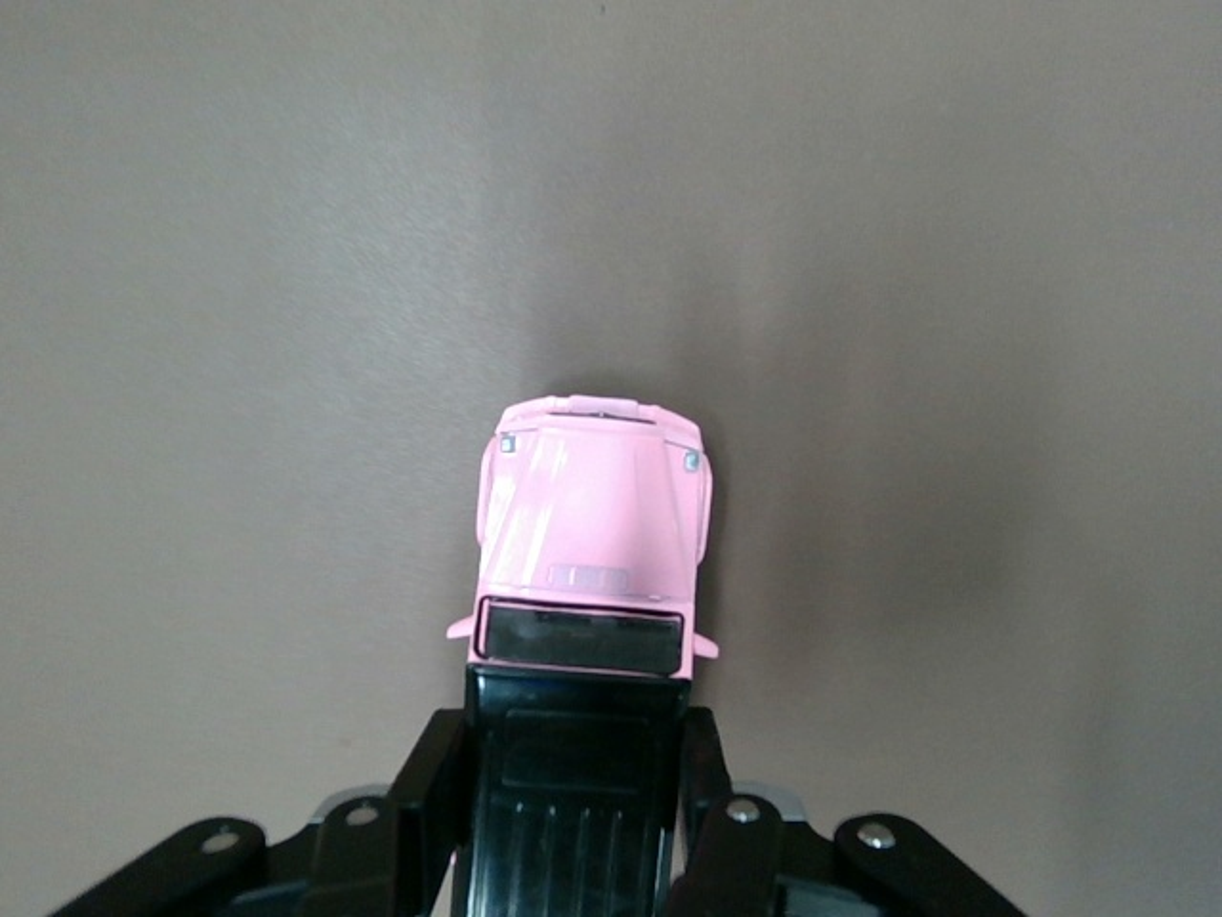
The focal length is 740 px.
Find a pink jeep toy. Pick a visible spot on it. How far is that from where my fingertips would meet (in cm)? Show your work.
Where the fingertips would meet: at (570, 746), depth ≈ 16.4 cm
Pink jeep toy: at (596, 486), depth ≈ 15.2 cm
Forward = object depth - fingertip depth = 15.2 - 16.4 = -1.2 cm
Right of the fingertips ≈ 0.6 cm
Down from the fingertips ≈ -5.8 cm
Distance = sqrt(forward^2 + right^2 + down^2) = sqrt((-1.2)^2 + 0.6^2 + (-5.8)^2) = 6.0 cm
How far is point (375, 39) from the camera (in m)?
0.179
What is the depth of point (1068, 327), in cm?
19.0
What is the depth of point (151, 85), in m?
0.179
